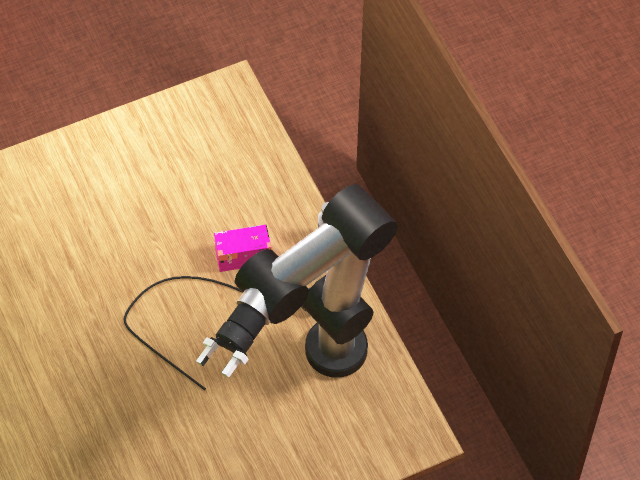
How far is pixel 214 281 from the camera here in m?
4.46

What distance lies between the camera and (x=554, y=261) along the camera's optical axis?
13.898 feet

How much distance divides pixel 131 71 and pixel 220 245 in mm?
1346

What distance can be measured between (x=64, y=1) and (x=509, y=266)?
188.0cm

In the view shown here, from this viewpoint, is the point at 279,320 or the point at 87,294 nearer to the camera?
the point at 279,320

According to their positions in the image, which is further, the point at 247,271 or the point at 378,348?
the point at 378,348

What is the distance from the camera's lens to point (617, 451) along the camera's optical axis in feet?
16.50

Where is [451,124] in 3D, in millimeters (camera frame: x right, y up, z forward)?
(306, 269, 4547)

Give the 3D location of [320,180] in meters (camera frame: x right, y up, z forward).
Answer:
(0.001, 0.166, 5.451)

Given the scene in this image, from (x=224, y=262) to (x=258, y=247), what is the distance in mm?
87

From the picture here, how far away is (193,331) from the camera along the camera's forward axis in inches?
173.23

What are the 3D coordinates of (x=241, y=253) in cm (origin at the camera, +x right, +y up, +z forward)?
(-17.8, -3.1, 442.8)

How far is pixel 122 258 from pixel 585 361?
1.08m

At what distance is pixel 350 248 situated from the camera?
3.95m

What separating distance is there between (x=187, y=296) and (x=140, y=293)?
4.21 inches

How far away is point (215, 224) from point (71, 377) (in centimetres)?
50.5

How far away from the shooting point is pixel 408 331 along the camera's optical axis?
17.078ft

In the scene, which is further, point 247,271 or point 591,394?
point 591,394

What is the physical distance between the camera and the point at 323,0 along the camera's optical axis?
5.78 metres

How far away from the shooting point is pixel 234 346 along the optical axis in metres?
3.99

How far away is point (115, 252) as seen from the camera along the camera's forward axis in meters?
4.51
